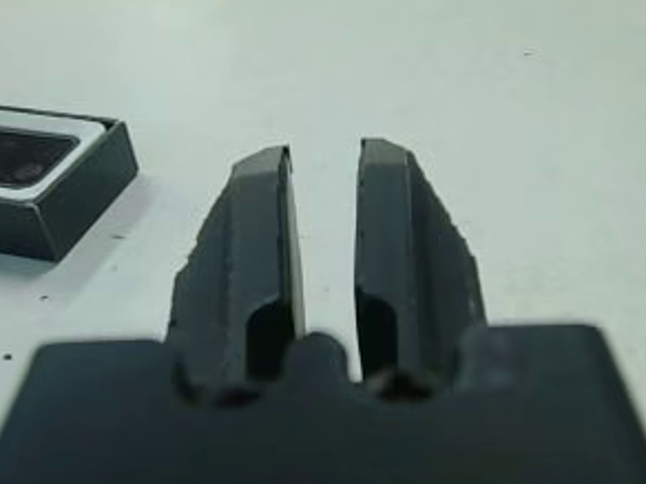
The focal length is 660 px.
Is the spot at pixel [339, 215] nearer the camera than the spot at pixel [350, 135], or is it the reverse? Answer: the spot at pixel [339, 215]
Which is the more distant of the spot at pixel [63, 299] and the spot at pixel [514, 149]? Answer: the spot at pixel [514, 149]
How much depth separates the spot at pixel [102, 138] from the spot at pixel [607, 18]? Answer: 9.5 cm
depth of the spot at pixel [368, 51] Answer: 29.1 cm
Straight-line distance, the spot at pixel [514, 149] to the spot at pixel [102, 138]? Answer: 13.8 cm
